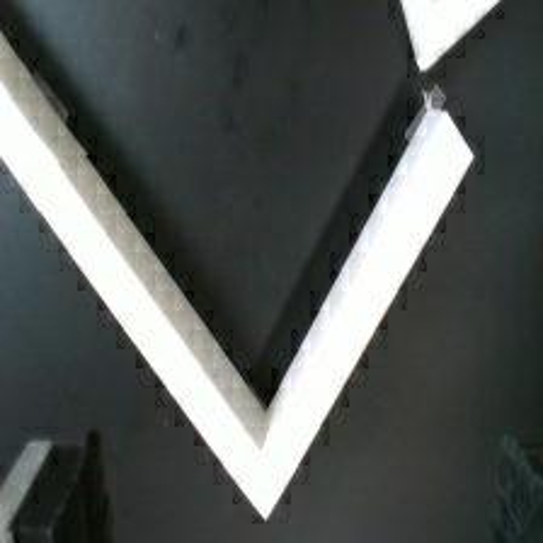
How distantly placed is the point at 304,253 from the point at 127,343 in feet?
0.413

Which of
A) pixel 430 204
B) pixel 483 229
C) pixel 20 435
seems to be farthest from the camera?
pixel 20 435

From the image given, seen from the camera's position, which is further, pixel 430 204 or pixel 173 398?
pixel 173 398

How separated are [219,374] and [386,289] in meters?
0.106

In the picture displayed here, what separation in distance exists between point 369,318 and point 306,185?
6.1cm

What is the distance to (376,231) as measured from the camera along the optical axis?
218mm

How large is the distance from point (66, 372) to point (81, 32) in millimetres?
130

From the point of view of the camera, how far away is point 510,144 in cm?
23.0

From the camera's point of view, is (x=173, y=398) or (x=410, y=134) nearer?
(x=410, y=134)

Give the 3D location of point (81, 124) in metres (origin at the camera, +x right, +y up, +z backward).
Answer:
(-0.123, 0.051, -0.243)

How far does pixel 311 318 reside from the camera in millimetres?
252

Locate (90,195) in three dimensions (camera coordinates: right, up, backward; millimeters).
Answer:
(-110, 24, -229)

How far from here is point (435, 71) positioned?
0.226 meters

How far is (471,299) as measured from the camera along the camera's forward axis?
0.244 metres

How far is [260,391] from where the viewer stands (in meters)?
0.262

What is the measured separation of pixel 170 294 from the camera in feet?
0.800

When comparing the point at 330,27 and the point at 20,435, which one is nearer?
the point at 330,27

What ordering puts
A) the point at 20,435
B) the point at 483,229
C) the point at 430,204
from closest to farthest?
the point at 430,204
the point at 483,229
the point at 20,435

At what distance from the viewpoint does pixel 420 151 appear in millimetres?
211

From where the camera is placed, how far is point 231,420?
23.1cm

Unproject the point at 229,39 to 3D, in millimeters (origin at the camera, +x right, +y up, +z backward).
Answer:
(-28, 77, -231)

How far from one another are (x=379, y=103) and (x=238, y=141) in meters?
0.087

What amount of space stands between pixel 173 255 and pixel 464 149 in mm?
176
